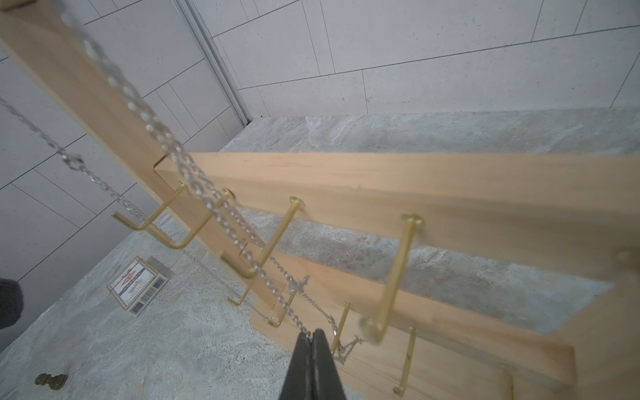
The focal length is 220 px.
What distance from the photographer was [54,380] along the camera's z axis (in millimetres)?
293

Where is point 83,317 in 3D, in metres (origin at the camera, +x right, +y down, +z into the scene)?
(-0.373, 0.162, 0.368)

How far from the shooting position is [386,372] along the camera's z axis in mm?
177

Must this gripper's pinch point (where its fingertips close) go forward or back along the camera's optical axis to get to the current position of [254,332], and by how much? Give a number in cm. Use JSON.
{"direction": "forward", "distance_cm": 15.6}

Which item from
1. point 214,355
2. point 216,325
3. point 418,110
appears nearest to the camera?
point 214,355

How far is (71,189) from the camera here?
0.463m

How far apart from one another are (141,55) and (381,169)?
67.2 cm

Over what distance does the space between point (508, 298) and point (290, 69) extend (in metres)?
0.540

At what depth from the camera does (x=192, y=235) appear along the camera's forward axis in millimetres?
103

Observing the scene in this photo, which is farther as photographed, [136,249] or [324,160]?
[136,249]

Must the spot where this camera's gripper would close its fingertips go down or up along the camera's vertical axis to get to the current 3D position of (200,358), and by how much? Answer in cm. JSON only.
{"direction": "down", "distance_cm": 10.4}

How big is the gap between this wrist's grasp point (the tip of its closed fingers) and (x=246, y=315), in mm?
199

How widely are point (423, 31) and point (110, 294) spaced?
2.119 ft

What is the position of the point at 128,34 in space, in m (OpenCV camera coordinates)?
(-0.389, -0.355, 0.480)

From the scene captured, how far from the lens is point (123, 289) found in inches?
13.67

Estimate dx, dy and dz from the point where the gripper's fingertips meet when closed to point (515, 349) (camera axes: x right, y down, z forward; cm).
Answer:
(9.0, 0.6, 0.4)

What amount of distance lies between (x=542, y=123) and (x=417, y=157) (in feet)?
1.226

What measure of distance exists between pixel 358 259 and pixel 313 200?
202 millimetres

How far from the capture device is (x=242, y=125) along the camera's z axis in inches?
28.30

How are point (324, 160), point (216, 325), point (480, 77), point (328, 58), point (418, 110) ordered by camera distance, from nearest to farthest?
point (324, 160), point (216, 325), point (480, 77), point (418, 110), point (328, 58)

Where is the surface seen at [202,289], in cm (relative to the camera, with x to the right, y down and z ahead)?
(-15.1, 10.2, 31.7)

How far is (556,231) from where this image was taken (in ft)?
0.147

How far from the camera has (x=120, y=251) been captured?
1.503 feet

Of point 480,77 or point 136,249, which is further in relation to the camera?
point 136,249

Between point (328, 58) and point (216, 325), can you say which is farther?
point (328, 58)

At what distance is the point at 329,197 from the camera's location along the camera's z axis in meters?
0.072

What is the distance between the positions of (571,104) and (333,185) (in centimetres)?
43.8
